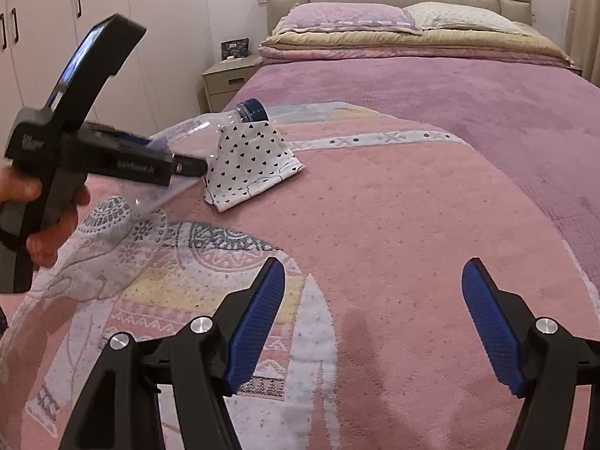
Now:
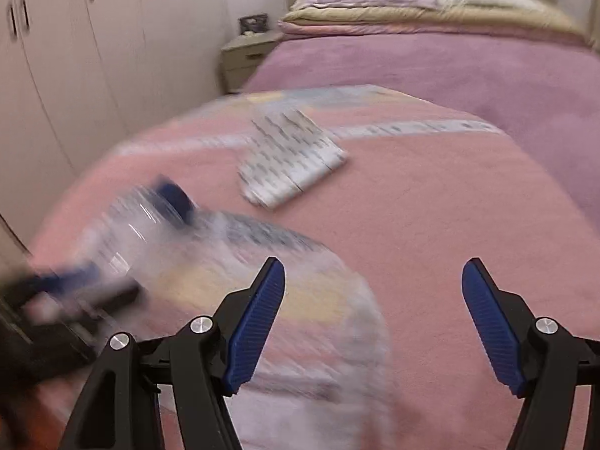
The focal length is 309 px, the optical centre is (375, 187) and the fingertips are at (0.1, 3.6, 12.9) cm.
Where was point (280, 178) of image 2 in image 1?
[240, 186]
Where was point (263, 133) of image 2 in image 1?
[228, 143]
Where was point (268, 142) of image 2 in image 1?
[232, 152]
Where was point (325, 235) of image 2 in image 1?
[283, 240]
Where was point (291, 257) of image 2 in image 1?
[254, 261]
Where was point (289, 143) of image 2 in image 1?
[251, 153]
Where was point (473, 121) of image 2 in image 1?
[435, 131]
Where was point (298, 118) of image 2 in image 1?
[264, 131]
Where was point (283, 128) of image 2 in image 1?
[248, 140]
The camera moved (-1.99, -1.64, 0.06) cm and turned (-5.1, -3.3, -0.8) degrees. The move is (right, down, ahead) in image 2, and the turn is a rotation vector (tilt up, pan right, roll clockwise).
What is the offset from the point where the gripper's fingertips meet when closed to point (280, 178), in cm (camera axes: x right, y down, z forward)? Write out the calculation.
Same point in image 1: (240, 186)
Lens distortion: small
With the camera's turn undone = (240, 186) rotated by (5.1, 3.3, 0.8) degrees = (260, 157)
Parallax in y = 157 - 178 = -21 px
Pixels from centre = 157 - 187 = -30 px
Depth = (focal length · move down - pixels from centre · move ahead) / parallax = (309 · (-1.64) - (-30) · 0.06) / (-21) = (-506.76 - (-1.8)) / (-21) = -504.96 / (-21) = 24.0 cm
Right of the camera ≈ -7.7 cm
Down from the camera ≈ -0.8 cm
From the fingertips = (right, down, depth) - fingertips = (-7.7, -0.8, 24.0) - (0.1, 3.6, 12.9) = (-7.8, -4.4, 11.1) cm
Between the fingers? no
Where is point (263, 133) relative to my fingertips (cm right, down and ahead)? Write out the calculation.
Same point in image 1: (228, 143)
Lens distortion: significant, but it mostly cancels in the depth
With the camera's turn undone = (228, 143) rotated by (5.1, 3.3, 0.8) degrees = (248, 114)
Parallax in y = 114 - 133 = -19 px
Pixels from centre = 114 - 187 = -73 px
Depth = (focal length · move down - pixels from centre · move ahead) / parallax = (309 · (-1.64) - (-73) · 0.06) / (-19) = (-506.76 - (-4.38)) / (-19) = -502.38 / (-19) = 26.4 cm
Right of the camera ≈ -10.2 cm
Down from the camera ≈ -4.9 cm
From the fingertips = (right, down, depth) - fingertips = (-10.2, -4.9, 26.4) - (0.1, 3.6, 12.9) = (-10.3, -8.5, 13.5) cm
Between the fingers? no
